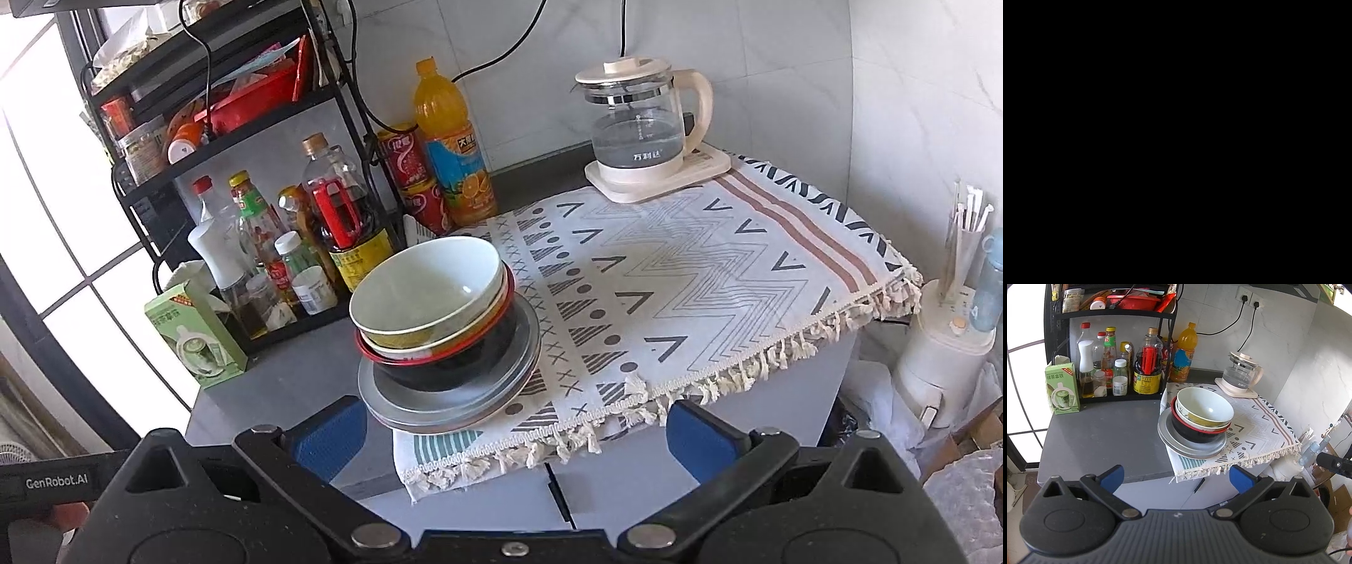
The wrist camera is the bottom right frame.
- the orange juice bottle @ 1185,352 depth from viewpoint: 65 centimeters.
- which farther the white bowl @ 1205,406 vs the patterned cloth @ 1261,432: The patterned cloth.
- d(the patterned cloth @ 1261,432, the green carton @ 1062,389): 76 centimeters.
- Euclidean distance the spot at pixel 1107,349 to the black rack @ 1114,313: 14 centimeters.
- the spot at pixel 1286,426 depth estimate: 69 centimeters.
